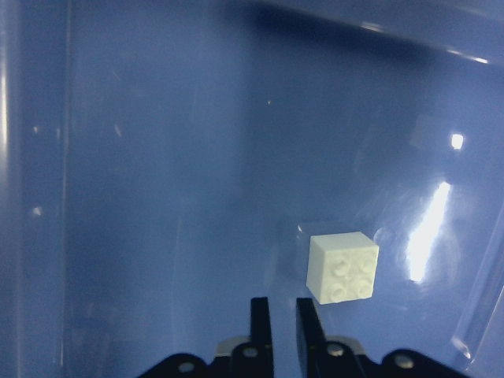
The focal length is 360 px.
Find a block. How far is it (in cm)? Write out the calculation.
Pixel: (343, 259)
Edges: (308, 268), (376, 268)
Size in the image = 376 − 308 = 68 px
Real size ≈ 3.6 cm
Depth = focal length × real size / size in the image = 360 × 3.6 / 68 = 19.1 cm
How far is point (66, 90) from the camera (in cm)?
14.7
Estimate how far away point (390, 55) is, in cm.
18.2
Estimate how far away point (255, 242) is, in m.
0.194
